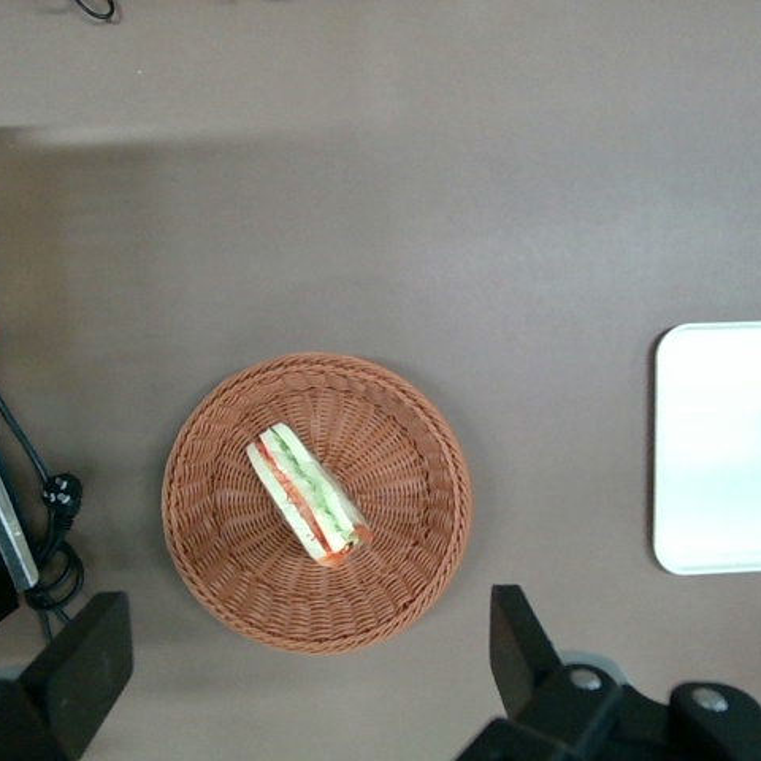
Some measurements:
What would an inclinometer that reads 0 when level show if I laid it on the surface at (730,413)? approx. 0°
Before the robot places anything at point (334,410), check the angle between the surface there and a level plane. approx. 6°
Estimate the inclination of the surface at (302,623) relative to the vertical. approx. 47°
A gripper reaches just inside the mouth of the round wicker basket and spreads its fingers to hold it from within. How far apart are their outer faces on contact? approx. 27.5cm
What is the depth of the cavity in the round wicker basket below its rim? approx. 4.6cm
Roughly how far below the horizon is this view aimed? approx. 85°
